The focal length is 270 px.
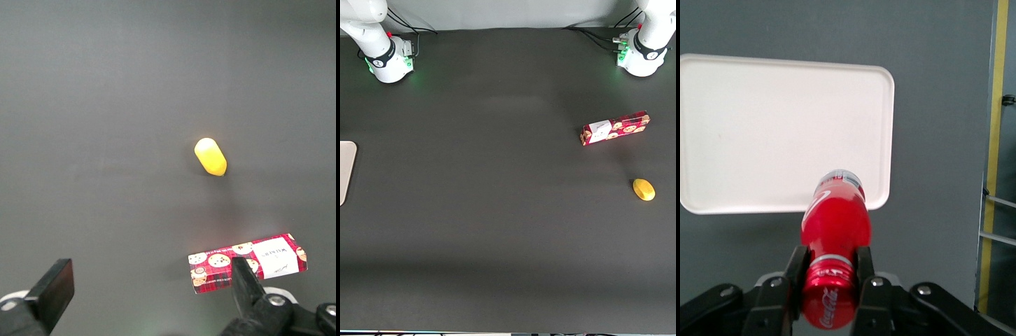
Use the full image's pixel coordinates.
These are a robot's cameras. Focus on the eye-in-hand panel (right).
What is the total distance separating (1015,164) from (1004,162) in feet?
0.219

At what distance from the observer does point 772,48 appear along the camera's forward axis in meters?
0.458

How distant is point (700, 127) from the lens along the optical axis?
1.493ft

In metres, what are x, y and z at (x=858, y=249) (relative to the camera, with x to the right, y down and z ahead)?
(0.006, 0.043, 0.142)

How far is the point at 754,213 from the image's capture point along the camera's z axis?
0.493 m

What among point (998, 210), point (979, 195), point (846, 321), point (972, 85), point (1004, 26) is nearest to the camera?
point (846, 321)

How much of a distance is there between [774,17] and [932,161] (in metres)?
0.392

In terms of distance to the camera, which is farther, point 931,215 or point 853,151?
point 931,215

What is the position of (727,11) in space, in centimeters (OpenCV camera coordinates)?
(-19.8, -25.6, 43.6)

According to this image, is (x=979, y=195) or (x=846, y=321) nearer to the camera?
(x=846, y=321)

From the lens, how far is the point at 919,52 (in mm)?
506

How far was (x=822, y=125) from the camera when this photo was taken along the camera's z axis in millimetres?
492

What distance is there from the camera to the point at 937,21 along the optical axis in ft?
1.654

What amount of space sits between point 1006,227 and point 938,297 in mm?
1612

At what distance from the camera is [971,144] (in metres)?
0.555

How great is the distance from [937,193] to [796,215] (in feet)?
0.950

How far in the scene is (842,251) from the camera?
142 mm
